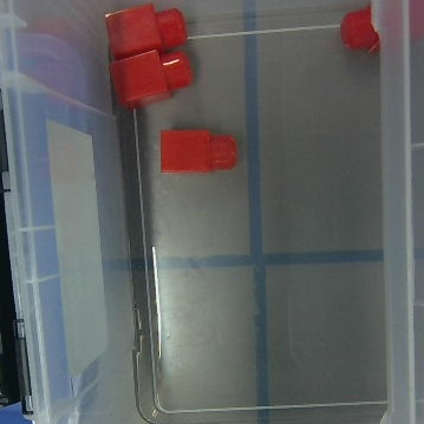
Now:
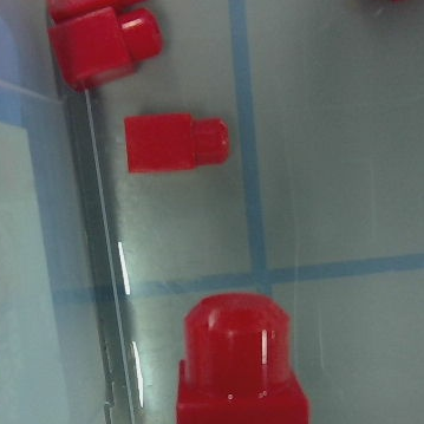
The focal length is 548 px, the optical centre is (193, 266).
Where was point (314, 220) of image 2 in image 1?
[302, 216]
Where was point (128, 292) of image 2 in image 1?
[155, 264]
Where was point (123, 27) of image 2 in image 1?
[164, 65]
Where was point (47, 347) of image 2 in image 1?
[97, 290]
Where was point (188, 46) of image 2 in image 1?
[211, 80]
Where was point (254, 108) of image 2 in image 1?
[259, 128]
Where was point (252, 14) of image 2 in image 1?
[261, 58]
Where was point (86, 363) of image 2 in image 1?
[121, 312]
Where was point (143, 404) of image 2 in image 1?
[161, 352]
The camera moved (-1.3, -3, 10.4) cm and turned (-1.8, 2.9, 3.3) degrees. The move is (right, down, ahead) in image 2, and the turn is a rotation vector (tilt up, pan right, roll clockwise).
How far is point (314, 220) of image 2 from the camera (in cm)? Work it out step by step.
Same point in image 1: (302, 216)
Lens distortion: small
With the camera's turn undone = (302, 216) rotated by (1.8, -2.9, -3.3) degrees = (270, 194)
Disparity in x = 270 − 314 = -44 px
Pixels from centre = 270 − 193 = 77 px
Depth = (focal length × move right − pixels from centre × move ahead) ÷ disparity = (548 × (-1.3) − 77 × 10.4) ÷ (-44) = (-712.4 − 800.8) ÷ (-44) = -1513.2 ÷ (-44) = 34.4 cm
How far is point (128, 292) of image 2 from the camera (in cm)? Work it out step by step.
Same point in image 1: (155, 264)
Lens distortion: small
With the camera's turn undone = (155, 264) rotated by (1.8, -2.9, -3.3) degrees = (126, 250)
Disparity in y = 250 − 292 = -42 px
Pixels from centre = 250 − 266 = -16 px
Depth = (focal length × move down − pixels from centre × move ahead) ÷ disparity = (548 × (-3) − (-16) × 10.4) ÷ (-42) = (-1644 − (-166.4)) ÷ (-42) = -1477.6 ÷ (-42) = 35.2 cm
